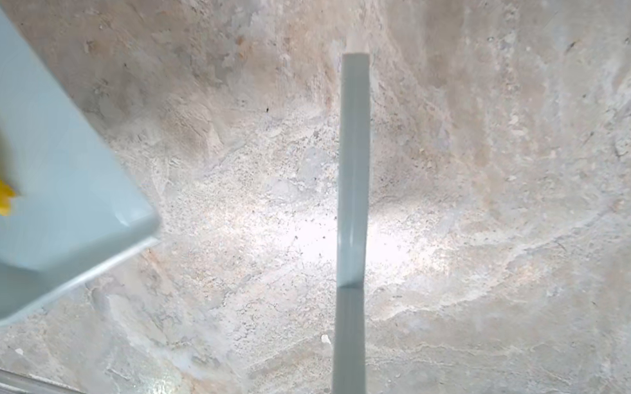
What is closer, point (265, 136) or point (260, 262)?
point (265, 136)

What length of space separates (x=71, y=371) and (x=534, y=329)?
352mm

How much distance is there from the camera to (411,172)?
225 mm

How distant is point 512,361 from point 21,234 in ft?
0.87

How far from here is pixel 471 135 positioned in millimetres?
210

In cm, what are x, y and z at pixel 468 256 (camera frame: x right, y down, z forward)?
(8.3, 3.1, 22.8)

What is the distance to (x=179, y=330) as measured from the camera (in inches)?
12.19

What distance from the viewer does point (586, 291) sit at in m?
0.21

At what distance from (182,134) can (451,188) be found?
156 millimetres

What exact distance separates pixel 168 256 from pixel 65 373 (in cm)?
16.3

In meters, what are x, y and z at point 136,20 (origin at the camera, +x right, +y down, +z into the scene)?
(-0.097, -0.090, 0.247)

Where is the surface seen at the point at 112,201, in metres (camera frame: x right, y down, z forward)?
(-0.085, 0.002, 0.187)

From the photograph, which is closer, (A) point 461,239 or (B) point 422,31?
(B) point 422,31

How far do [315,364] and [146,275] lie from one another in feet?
0.42

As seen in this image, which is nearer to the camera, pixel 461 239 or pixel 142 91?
pixel 461 239

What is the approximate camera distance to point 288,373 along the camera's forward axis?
0.29 metres

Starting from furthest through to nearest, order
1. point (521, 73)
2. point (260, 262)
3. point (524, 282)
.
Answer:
point (260, 262), point (524, 282), point (521, 73)

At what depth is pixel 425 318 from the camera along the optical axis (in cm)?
24.7

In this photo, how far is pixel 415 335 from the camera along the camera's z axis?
0.25 meters

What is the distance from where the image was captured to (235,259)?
0.28 meters

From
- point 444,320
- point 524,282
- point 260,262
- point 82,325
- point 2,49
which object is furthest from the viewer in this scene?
point 82,325

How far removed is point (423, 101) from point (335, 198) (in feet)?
0.22

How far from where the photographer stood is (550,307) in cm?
22.3
